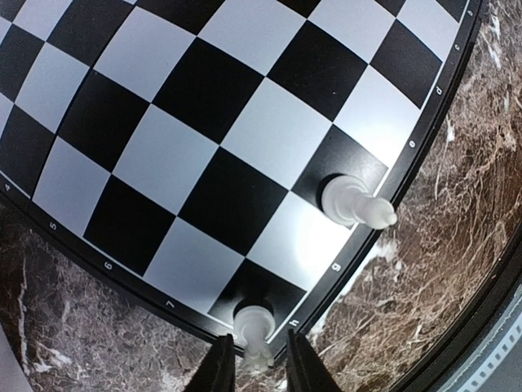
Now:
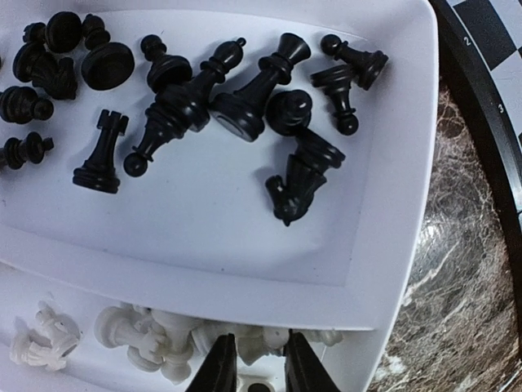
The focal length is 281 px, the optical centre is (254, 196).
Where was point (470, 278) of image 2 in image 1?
[55, 282]
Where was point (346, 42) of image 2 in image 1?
out of view
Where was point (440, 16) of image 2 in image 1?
out of view
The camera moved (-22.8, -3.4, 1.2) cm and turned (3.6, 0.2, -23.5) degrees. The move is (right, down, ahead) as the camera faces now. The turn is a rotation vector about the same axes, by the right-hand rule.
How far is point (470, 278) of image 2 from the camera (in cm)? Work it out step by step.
Same point in image 1: (55, 282)
Lens distortion: too large to triangulate
Estimated depth: about 10.7 cm
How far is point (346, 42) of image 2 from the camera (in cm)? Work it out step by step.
Same point in image 1: out of view, so can't triangulate
Estimated depth: about 8.4 cm
